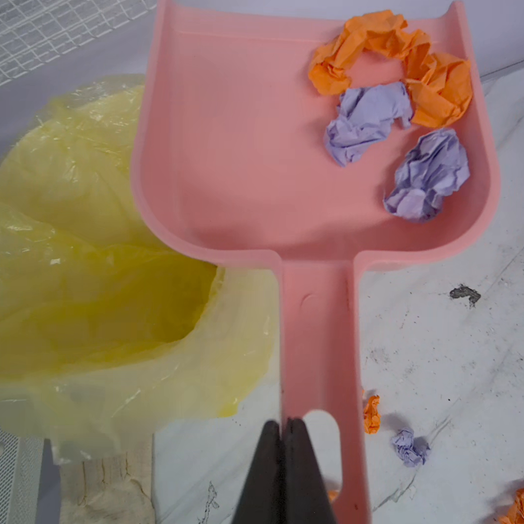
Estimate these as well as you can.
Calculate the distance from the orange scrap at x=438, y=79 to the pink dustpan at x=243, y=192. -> Around 3.7 inches
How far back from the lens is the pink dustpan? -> Around 5.8 inches
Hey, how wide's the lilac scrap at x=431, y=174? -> Around 0.9 inches
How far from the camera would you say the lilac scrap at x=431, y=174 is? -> Around 5.3 inches
